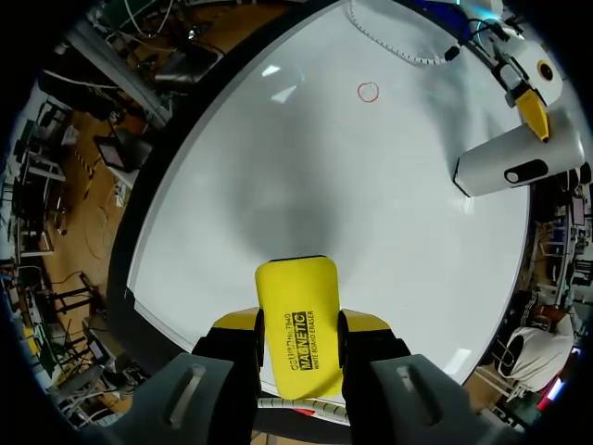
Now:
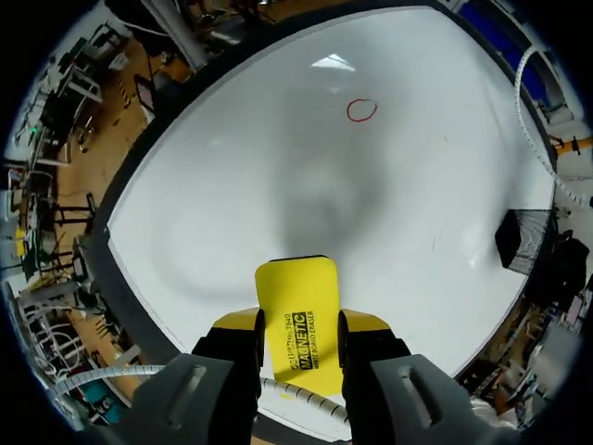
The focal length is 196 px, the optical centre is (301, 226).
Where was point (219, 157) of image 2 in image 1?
[258, 160]
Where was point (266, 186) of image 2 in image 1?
[321, 174]
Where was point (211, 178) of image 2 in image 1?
[257, 184]
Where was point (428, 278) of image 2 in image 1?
[466, 212]
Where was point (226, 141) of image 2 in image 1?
[260, 143]
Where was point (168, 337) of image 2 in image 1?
hidden
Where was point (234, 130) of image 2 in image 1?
[264, 131]
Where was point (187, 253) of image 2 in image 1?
[253, 275]
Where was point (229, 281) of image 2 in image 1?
hidden
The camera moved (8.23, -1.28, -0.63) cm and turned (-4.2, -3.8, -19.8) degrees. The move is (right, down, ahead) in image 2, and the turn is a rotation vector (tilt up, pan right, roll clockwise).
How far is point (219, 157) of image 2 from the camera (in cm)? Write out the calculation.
Match in image 1: (258, 160)
Lens distortion: too large to triangulate
Estimated depth ≈ 18.3 cm
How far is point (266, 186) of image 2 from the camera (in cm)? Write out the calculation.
Match in image 1: (321, 174)
Lens distortion: small
Corrected for the turn = (321, 174) rotated by (4.2, 3.8, 19.8) degrees = (354, 170)
Disparity in x = 354 - 266 = 88 px
Pixels from centre = 354 - 301 = 53 px
Depth = (focal length × move right - pixels from centre × move ahead) / disparity = (196 × 8.23 - 53 × (-0.63)) / 88 = (1613.08 - (-33.39)) / 88 = 1646.47 / 88 = 18.7 cm
